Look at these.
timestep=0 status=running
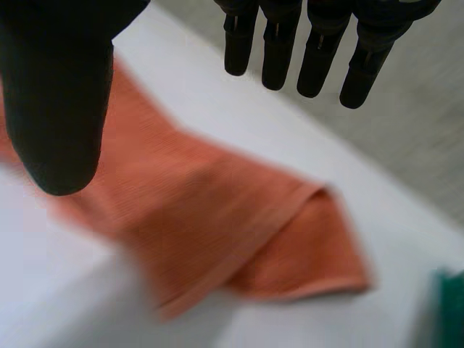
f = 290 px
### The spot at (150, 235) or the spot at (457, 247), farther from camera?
Between the spot at (150, 235) and the spot at (457, 247), the object deeper in the scene is the spot at (457, 247).

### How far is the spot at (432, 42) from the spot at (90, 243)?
From the spot at (432, 42) to the spot at (90, 243) it is 24 inches.

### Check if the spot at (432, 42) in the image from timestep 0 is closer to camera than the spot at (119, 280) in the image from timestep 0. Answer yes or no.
No

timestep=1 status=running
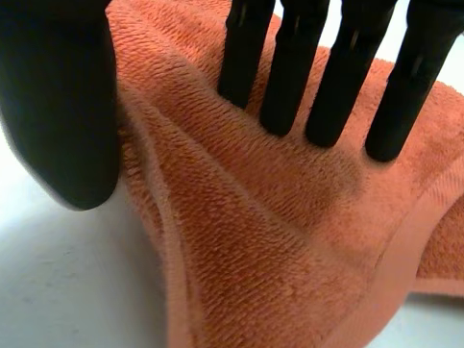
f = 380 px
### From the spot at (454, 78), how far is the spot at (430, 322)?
The actual distance between the spot at (454, 78) and the spot at (430, 322) is close to 13 inches.

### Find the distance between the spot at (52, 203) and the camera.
The depth of the spot at (52, 203) is 5 inches.

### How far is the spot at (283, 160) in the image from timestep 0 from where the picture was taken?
Relative to the camera, the spot at (283, 160) in the image from timestep 0 sits at a depth of 17 inches.

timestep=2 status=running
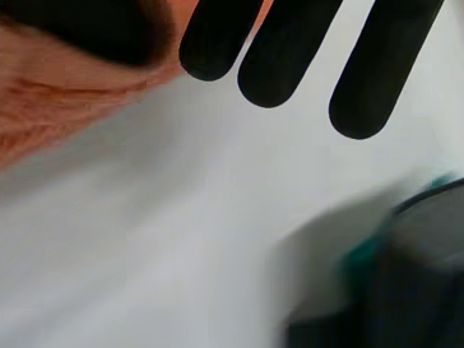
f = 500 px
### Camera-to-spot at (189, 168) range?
The spot at (189, 168) appears at a camera distance of 9 inches.

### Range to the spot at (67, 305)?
The range from the camera to the spot at (67, 305) is 8 inches.

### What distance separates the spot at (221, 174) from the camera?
Looking through the camera, the spot at (221, 174) is about 10 inches away.

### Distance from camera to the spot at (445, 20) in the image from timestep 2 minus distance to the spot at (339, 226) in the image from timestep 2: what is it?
Relative to the camera, the spot at (445, 20) in the image from timestep 2 is deeper than the spot at (339, 226) in the image from timestep 2 by 9 inches.

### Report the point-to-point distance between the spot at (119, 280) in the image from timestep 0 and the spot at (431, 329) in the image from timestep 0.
distance from the spot at (119, 280) in the image from timestep 0 to the spot at (431, 329) in the image from timestep 0 is roughly 12 inches

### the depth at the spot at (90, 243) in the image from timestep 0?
The spot at (90, 243) in the image from timestep 0 appears at a camera distance of 8 inches.

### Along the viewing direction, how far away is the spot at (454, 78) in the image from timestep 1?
Looking through the camera, the spot at (454, 78) in the image from timestep 1 is about 16 inches away.

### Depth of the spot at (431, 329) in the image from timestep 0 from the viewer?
The image puts the spot at (431, 329) in the image from timestep 0 at a depth of 11 inches.

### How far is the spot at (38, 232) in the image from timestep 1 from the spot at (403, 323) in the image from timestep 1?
Straight-line distance, the spot at (38, 232) in the image from timestep 1 to the spot at (403, 323) in the image from timestep 1: 6 inches.

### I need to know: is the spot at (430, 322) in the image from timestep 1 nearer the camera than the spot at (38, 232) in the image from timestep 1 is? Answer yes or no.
No

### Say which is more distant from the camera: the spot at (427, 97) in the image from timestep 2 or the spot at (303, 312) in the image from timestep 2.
Between the spot at (427, 97) in the image from timestep 2 and the spot at (303, 312) in the image from timestep 2, the object deeper in the scene is the spot at (427, 97) in the image from timestep 2.

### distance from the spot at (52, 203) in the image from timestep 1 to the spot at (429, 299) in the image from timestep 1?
The straight-line distance between the spot at (52, 203) in the image from timestep 1 and the spot at (429, 299) in the image from timestep 1 is 6 inches.

